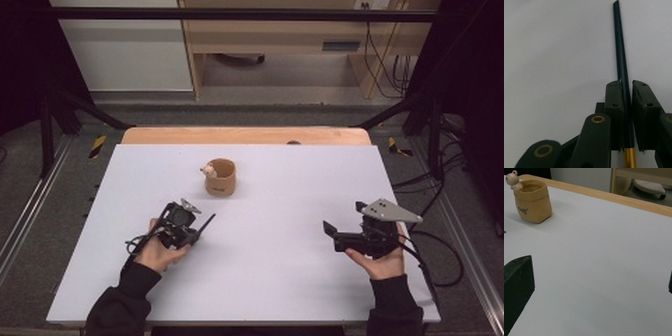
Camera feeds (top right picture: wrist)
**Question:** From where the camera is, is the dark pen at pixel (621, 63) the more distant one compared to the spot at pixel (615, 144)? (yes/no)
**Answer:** yes

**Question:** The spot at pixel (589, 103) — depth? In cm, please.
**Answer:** 11.4 centimetres

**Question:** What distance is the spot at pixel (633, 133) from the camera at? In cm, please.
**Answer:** 8.9 centimetres

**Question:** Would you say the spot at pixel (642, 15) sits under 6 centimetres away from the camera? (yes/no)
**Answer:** no

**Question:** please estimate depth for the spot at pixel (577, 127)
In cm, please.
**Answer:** 11.3 centimetres

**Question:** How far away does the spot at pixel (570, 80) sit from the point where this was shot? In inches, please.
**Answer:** 4.7 inches

